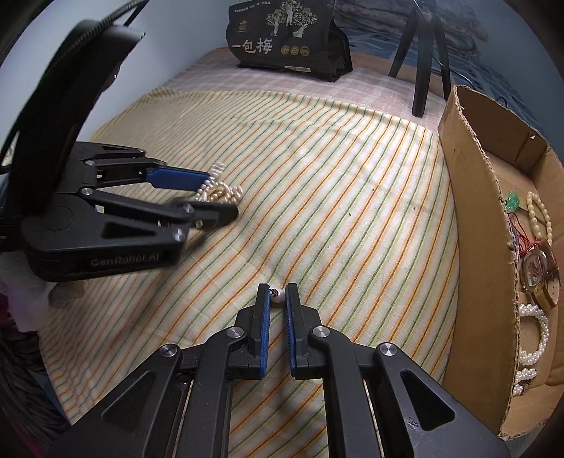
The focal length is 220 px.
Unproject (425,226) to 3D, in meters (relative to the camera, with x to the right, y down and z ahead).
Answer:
(0.102, -0.005, 0.125)

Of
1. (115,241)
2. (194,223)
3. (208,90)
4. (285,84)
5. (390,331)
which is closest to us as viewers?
(115,241)

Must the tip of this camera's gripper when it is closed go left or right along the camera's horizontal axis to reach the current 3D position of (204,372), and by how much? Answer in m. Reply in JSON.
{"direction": "left", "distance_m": 0.023}

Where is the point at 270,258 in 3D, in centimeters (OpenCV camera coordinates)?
(-0.4, 1.5, 13.5)

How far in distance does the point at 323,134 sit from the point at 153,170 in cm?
14.9

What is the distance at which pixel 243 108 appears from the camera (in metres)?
0.23

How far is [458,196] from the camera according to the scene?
118mm

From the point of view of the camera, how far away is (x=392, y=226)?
130 mm

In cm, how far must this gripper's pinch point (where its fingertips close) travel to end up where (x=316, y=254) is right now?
3.3

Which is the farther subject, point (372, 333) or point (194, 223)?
point (194, 223)

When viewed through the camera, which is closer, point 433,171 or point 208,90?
point 433,171

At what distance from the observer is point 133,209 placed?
0.297 feet

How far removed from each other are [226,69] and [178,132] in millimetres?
227

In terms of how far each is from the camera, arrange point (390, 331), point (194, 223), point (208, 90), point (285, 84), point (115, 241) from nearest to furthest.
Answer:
point (115, 241) → point (390, 331) → point (194, 223) → point (285, 84) → point (208, 90)

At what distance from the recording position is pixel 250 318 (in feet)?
0.30

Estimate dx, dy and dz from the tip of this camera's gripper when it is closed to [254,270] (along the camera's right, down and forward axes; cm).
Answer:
(-1.5, -1.4, 0.4)

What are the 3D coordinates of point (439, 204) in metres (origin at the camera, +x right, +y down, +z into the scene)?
(0.122, -0.022, 0.129)

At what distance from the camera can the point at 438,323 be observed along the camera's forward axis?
9.4cm

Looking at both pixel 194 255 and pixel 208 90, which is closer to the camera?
pixel 194 255

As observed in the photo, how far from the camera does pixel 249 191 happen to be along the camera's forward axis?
0.538 ft

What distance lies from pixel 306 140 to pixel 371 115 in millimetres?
80

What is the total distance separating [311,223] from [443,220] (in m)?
0.10

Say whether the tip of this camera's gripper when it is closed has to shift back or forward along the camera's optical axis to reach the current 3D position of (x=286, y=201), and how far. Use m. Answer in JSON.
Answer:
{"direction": "forward", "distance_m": 0.024}

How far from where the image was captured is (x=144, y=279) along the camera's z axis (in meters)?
0.14

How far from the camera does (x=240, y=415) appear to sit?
0.09 metres

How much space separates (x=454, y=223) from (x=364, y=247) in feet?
0.26

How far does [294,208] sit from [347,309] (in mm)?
76
